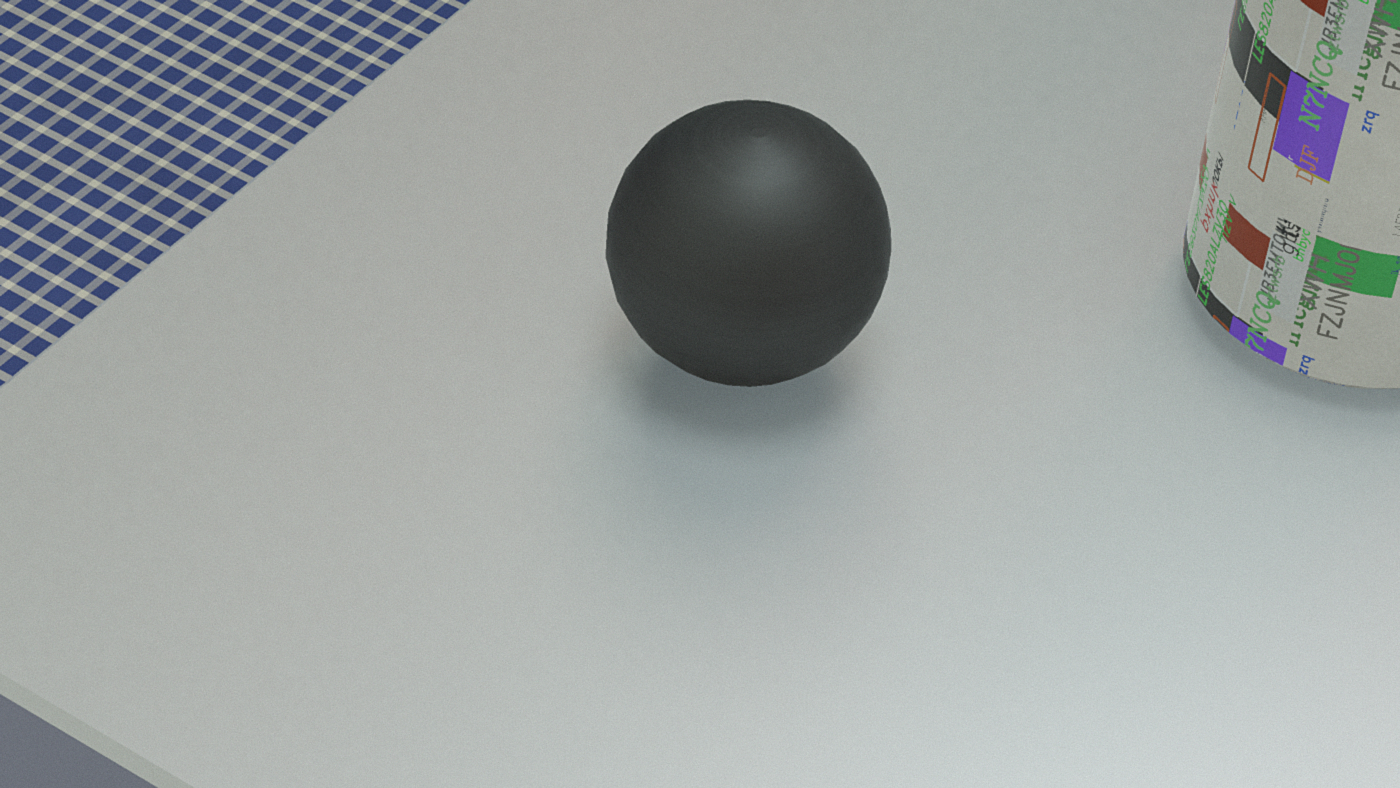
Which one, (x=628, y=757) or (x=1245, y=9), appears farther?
(x=1245, y=9)

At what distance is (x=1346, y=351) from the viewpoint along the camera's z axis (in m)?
0.548

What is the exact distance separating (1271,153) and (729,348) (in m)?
0.095

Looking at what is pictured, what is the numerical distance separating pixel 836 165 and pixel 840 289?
0.80 inches

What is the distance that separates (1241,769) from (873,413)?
0.092 metres

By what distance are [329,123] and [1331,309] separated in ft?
0.606

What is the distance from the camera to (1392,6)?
1.641 ft

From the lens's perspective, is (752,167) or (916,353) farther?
(916,353)

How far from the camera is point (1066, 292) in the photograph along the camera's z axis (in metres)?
0.575

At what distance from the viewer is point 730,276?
1.706ft

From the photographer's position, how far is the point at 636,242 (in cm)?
52.7

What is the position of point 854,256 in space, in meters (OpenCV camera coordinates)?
(0.025, -0.022, 0.526)

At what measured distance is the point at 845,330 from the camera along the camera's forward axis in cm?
53.2

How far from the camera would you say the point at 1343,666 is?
1.689 feet

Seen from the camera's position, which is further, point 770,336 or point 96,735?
point 770,336

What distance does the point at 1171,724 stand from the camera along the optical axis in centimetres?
50.4

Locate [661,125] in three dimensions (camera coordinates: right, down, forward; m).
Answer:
(-0.007, -0.050, 0.601)
